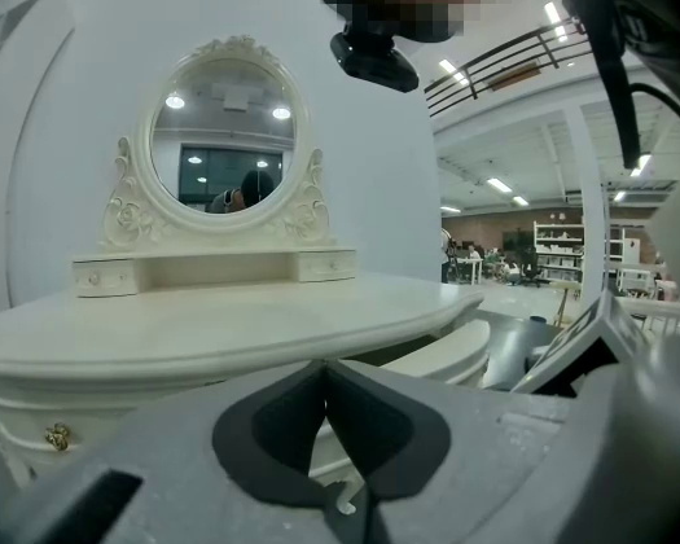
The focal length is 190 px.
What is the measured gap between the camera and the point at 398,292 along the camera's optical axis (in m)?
0.361

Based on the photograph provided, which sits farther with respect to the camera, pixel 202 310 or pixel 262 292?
pixel 262 292

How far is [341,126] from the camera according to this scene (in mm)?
601

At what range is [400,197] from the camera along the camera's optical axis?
770 mm

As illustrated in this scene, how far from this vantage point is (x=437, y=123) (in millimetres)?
2573

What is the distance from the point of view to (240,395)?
0.219 ft

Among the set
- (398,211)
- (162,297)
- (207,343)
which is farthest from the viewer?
(398,211)

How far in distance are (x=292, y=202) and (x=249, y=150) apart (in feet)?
0.707

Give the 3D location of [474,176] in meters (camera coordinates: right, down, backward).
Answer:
(3.245, -2.228, -3.939)

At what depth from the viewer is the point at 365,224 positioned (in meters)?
0.680

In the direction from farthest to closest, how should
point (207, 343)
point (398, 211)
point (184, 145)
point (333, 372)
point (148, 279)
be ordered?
point (398, 211)
point (184, 145)
point (148, 279)
point (207, 343)
point (333, 372)

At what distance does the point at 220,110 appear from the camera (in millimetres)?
422

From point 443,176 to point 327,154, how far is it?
447.4 centimetres

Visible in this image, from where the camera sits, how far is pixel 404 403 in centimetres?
6.5

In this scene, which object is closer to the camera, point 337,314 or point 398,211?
point 337,314

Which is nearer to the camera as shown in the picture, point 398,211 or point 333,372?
point 333,372

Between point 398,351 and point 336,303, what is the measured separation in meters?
0.112

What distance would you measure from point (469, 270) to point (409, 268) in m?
5.426

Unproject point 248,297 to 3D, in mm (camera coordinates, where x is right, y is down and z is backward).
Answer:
(-158, 44, -313)

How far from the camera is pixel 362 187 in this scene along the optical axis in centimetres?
66.1

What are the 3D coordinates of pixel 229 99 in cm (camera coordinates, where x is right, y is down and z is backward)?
(-33.1, -54.2, -42.7)

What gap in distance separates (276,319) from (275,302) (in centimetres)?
7.3

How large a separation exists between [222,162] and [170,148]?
0.520ft
